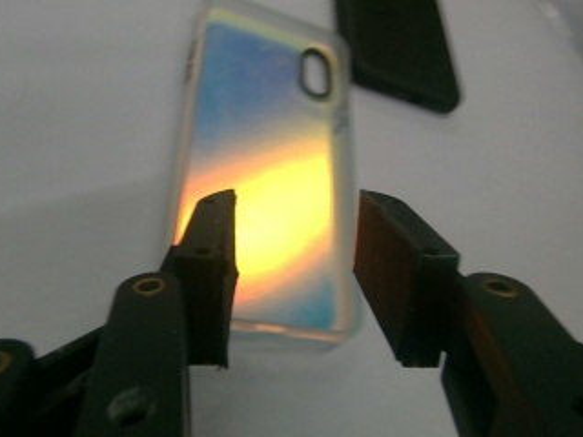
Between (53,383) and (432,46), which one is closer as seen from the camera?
(53,383)

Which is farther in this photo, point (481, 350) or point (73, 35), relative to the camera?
point (73, 35)

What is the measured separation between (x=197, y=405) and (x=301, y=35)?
6.95 inches

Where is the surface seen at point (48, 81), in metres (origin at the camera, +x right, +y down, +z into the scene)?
(-0.087, -0.049, 0.133)

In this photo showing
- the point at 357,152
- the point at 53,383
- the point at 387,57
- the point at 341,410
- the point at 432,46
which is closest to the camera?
the point at 53,383

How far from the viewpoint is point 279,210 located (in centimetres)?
15.8

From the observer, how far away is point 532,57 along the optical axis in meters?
0.312

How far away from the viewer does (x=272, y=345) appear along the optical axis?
5.37 inches

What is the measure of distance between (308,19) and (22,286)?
0.185 metres

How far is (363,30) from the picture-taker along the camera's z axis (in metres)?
0.213

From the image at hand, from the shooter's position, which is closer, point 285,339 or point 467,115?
point 285,339

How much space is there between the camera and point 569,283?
22.7 cm

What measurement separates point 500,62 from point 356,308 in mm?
227

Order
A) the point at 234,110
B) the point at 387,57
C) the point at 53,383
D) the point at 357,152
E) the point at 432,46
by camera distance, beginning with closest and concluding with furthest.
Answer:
1. the point at 53,383
2. the point at 234,110
3. the point at 357,152
4. the point at 387,57
5. the point at 432,46

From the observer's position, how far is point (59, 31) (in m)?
0.142

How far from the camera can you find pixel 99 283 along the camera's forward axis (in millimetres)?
118

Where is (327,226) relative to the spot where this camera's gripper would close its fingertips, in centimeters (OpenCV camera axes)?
(1.4, 0.1, 5.3)

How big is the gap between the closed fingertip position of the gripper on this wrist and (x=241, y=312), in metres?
0.042

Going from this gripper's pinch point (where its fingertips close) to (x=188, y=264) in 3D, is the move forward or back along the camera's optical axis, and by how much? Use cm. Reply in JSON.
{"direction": "back", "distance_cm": 3.9}

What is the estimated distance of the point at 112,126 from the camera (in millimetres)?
138

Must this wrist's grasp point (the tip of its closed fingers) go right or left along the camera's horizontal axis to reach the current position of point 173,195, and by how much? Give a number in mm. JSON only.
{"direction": "left", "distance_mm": 42}

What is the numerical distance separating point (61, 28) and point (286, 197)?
0.357 feet

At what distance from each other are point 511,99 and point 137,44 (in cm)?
23.9

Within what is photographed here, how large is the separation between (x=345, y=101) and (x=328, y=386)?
0.435 ft

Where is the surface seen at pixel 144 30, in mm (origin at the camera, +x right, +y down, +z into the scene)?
(-62, -79, 160)

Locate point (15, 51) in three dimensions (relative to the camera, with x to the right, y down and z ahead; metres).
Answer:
(-0.098, -0.059, 0.132)

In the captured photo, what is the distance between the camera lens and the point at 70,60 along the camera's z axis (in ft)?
0.459
